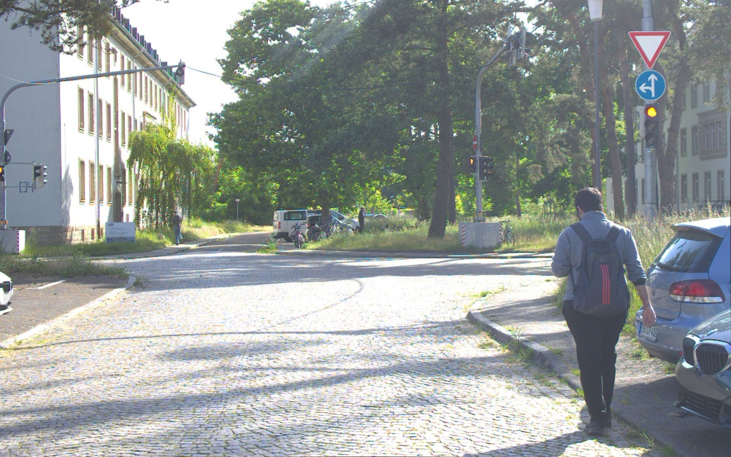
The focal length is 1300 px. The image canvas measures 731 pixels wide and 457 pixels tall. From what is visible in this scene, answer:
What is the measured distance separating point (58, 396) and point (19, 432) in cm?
203

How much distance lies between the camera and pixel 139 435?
896 centimetres

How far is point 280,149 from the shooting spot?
66602 millimetres

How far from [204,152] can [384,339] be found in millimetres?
62370

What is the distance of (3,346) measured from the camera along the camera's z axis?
625 inches

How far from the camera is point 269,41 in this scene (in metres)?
68.5

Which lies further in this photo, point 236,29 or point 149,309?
point 236,29

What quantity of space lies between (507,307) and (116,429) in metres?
11.6

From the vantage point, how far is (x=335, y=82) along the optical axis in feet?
213

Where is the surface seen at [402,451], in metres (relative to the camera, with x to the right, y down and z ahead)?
(0.25, 1.43, 8.25)

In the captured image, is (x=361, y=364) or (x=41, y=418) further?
(x=361, y=364)

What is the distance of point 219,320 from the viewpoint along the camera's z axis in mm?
18545

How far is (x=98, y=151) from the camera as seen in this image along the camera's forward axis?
64.7 meters

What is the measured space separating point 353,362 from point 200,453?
512 cm

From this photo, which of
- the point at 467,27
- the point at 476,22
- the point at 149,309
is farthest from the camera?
the point at 467,27

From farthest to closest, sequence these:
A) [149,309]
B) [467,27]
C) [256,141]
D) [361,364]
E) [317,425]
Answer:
[256,141] → [467,27] → [149,309] → [361,364] → [317,425]

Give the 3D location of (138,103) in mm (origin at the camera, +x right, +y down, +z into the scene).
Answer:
(-13713, -7307, 79459)

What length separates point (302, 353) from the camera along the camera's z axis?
1408cm

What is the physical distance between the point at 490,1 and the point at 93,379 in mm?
38638

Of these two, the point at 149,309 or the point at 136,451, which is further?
the point at 149,309

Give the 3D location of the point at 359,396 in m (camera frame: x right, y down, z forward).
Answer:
(-0.03, 1.42, 10.80)

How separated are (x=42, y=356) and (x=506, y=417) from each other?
6565 millimetres

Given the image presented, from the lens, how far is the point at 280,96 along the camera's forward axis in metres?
65.1
